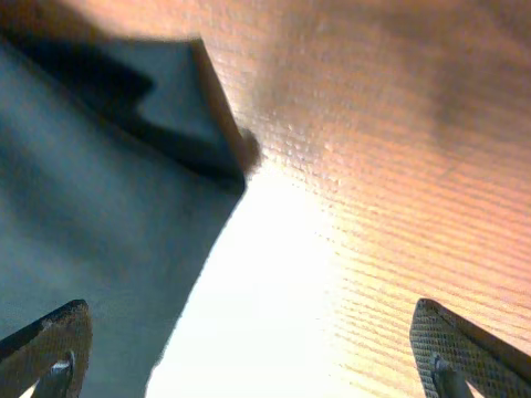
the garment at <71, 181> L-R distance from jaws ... left 3.2 inches
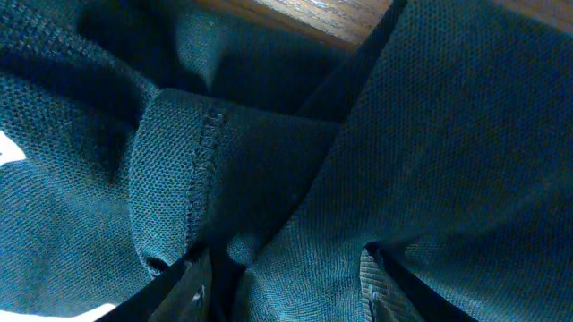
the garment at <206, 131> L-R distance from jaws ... left 0.9 inches
